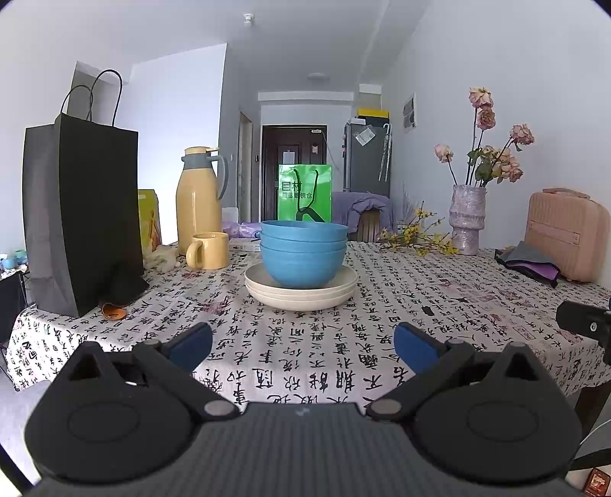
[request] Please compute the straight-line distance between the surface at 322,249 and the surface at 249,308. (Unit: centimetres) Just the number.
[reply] 14.9
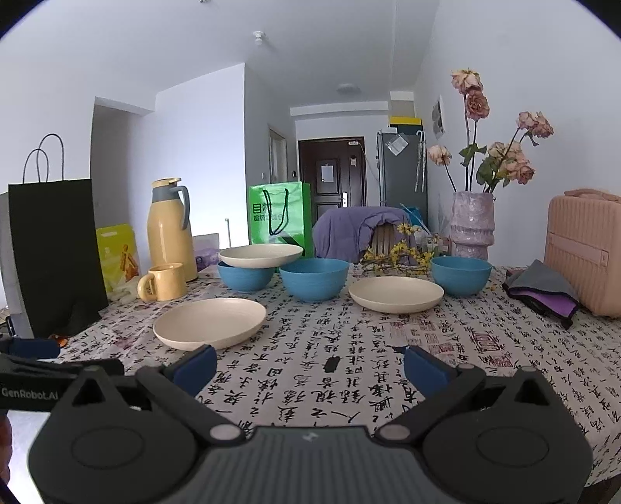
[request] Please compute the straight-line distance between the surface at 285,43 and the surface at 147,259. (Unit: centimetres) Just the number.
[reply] 316.9
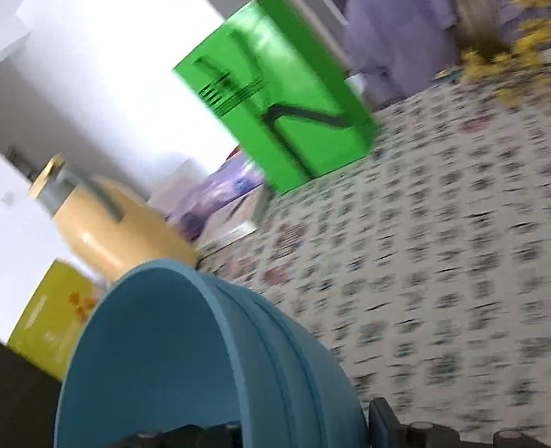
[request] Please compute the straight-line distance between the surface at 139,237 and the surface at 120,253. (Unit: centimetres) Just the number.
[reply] 4.0
